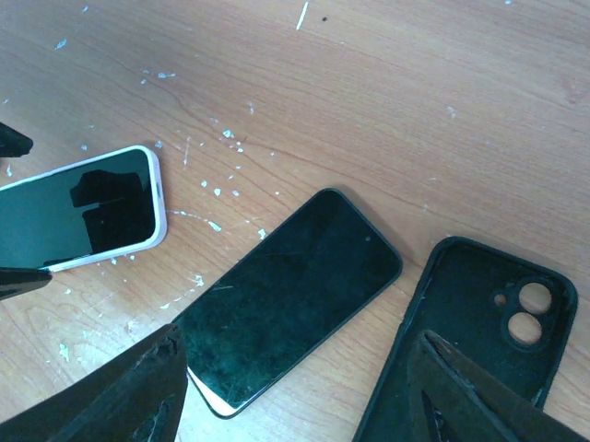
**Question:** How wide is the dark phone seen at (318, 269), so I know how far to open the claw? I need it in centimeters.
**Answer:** 7.0 centimeters

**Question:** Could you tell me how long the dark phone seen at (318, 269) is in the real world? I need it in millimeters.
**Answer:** 144 millimeters

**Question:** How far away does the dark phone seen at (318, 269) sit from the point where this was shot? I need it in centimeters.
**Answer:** 21.9 centimeters

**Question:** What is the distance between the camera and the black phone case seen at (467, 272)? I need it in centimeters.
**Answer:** 20.2 centimeters

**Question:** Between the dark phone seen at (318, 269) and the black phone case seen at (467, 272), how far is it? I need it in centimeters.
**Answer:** 8.5 centimeters

